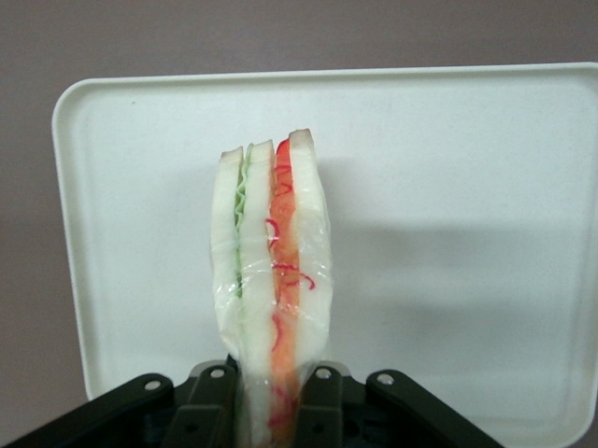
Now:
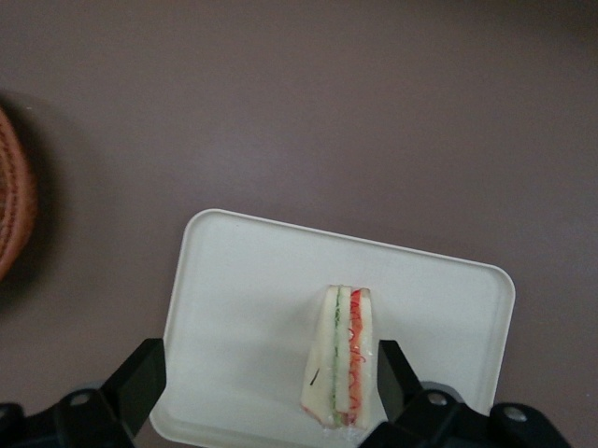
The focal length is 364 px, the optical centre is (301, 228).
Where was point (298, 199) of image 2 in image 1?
[212, 33]
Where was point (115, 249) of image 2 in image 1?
out of view
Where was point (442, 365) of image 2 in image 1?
[506, 259]
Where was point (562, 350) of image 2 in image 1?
out of view
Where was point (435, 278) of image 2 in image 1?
[474, 115]
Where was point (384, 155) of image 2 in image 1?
out of view
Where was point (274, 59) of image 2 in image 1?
out of view
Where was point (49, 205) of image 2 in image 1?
out of view
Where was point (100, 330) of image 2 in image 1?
out of view
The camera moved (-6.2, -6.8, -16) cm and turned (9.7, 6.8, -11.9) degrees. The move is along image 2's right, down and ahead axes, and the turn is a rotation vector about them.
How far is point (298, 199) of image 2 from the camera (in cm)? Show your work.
Same point in image 1: (212, 33)
Lens distortion: small
With the camera's turn undone = (212, 33) rotated by (-9.7, -6.8, 11.9) degrees = (208, 84)
Shift in y = 84 − 199 = -115 px
Pixels from centre = 84 − 228 = -144 px
Depth = (focal length × move down − pixels from centre × move ahead) ÷ shift = (364 × (-6.8) − (-144) × (-16)) ÷ (-115) = (-2475.2 − 2304) ÷ (-115) = -4779.2 ÷ (-115) = 41.6 cm
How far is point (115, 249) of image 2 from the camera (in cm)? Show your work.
Same point in image 1: out of view, so can't triangulate
Estimated depth ≈ 41.2 cm
